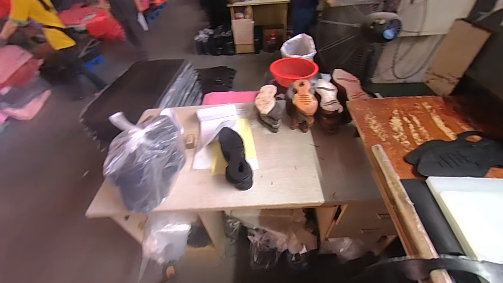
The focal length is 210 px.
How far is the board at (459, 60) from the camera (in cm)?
82.0
